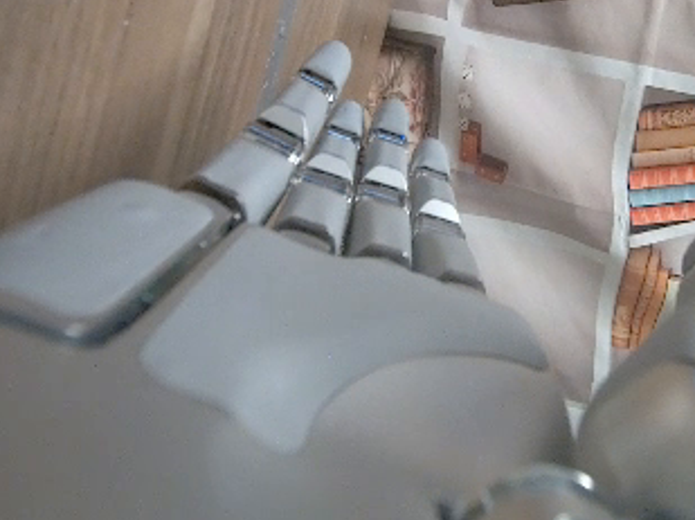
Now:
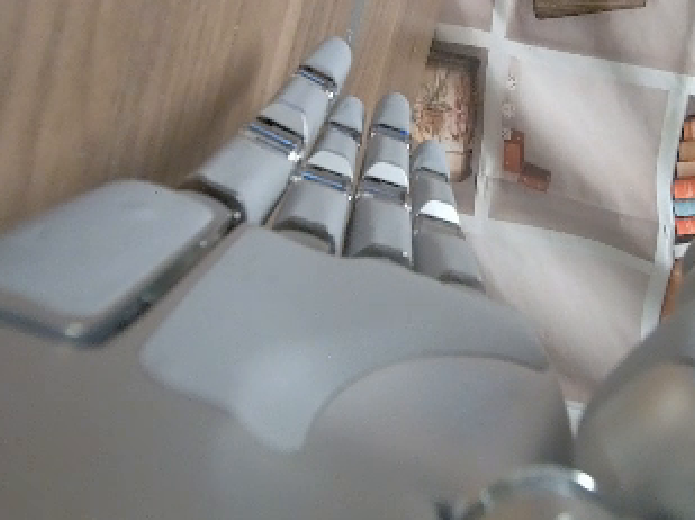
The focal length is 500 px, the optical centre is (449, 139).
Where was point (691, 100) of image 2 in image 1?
[647, 90]
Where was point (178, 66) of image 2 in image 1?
[46, 69]
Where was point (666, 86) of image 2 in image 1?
[623, 76]
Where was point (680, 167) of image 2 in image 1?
[636, 158]
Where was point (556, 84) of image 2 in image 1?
[513, 73]
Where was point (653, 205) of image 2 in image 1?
[608, 196]
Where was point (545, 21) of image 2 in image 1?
[502, 8]
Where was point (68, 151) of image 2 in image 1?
out of view
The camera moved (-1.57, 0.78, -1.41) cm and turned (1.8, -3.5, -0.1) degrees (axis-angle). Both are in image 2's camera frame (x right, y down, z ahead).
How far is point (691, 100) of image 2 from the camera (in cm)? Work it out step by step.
In image 1: (647, 90)
Lens distortion: small
With the camera's turn undone = (647, 90) rotated by (-1.8, 3.5, 0.1) degrees = (683, 105)
Parallax in x = 683 - 691 = -8 px, too small to triangulate
Estimated depth ≈ 54.0 cm
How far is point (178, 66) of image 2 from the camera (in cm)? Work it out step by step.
In image 1: (46, 69)
Lens distortion: small
With the camera's turn undone = (46, 69) rotated by (-1.8, 3.5, 0.1) degrees = (96, 87)
Parallax in x = 96 - 178 = -82 px
Pixels from centre = 96 - 449 = -353 px
Depth = (focal length × move right - pixels from centre × move ahead) / parallax = (500 × (-1.57) - (-353) × (-1.41)) / (-82) = (-785 - 497.73) / (-82) = -1282.73 / (-82) = 15.6 cm
